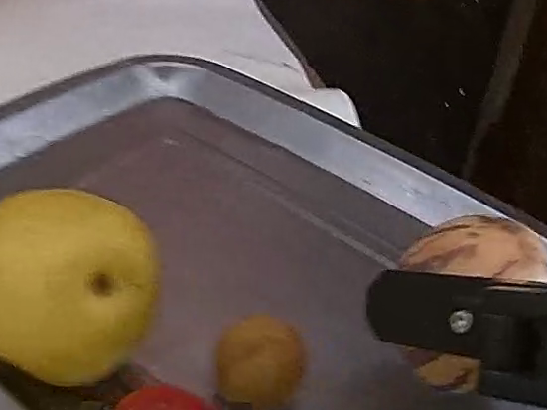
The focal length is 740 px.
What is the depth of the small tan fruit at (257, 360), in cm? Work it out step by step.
True size ≈ 2.6 cm
Endpoints: (218, 344), (302, 380)
Apparent size = sqrt((302 - 218)^2 + (380 - 344)^2) = 91 px
Distance = focal length * true size / apparent size = 740 * 2.6 / 91 = 21.1 cm
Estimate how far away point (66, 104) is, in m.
0.323
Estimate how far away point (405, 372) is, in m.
0.225
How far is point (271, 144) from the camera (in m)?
0.324
